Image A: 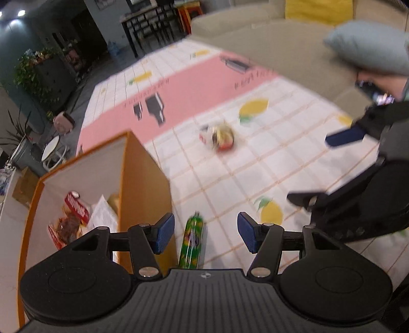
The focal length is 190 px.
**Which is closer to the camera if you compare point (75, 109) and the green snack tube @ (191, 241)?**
I'd say the green snack tube @ (191, 241).

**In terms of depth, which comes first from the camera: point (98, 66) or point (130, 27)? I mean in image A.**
Pretty sure it's point (130, 27).

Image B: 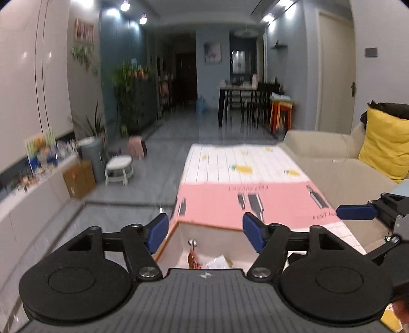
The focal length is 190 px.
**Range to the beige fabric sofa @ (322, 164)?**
Estimated at 0.921 m.

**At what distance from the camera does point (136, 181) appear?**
I'd estimate 1.637 m.

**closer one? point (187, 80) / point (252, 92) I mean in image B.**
Point (252, 92) is nearer.

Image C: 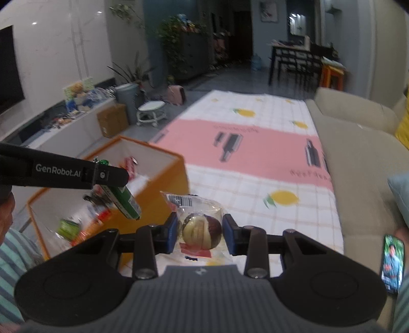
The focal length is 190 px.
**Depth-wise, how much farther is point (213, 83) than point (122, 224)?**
2.827 m more distance.

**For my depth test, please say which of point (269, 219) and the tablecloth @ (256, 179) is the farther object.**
Probably the tablecloth @ (256, 179).

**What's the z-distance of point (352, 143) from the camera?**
Approximately 0.557 m.

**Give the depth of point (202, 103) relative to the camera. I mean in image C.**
0.933 m, roughly.

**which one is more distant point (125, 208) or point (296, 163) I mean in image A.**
That would be point (296, 163).

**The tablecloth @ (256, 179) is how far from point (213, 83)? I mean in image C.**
Roughly 3.085 m in a straight line.

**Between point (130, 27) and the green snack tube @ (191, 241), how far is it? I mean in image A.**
3.876 m

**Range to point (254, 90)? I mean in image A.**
0.382 m from the camera.

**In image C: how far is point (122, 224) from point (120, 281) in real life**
About 0.236 m apart.

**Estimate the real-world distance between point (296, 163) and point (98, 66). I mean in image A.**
approx 4.928 m

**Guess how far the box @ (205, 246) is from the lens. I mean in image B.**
0.429 m from the camera.

